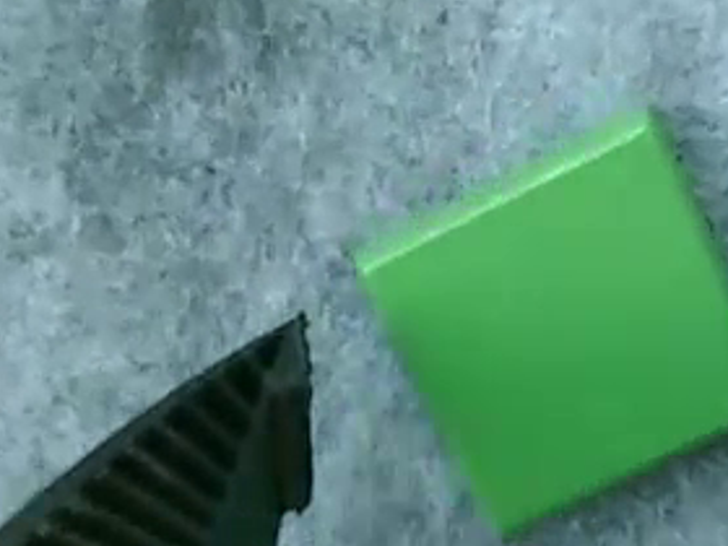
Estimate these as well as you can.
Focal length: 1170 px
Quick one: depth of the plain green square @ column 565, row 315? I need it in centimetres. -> approximately 12.7cm
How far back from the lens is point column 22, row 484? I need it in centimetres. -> approximately 14.4cm
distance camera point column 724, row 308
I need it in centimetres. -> approximately 12.5cm
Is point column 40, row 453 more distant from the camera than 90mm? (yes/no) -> yes
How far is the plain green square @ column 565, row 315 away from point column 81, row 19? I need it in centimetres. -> approximately 6.3cm
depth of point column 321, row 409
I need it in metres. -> approximately 0.140m
